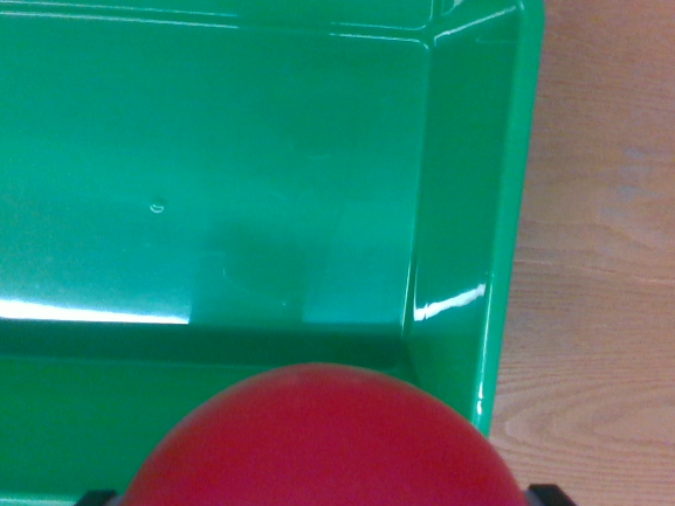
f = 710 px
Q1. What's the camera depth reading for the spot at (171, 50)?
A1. 44.1 centimeters.

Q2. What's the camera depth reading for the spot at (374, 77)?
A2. 45.0 centimeters.

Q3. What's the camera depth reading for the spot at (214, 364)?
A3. 50.6 centimeters.

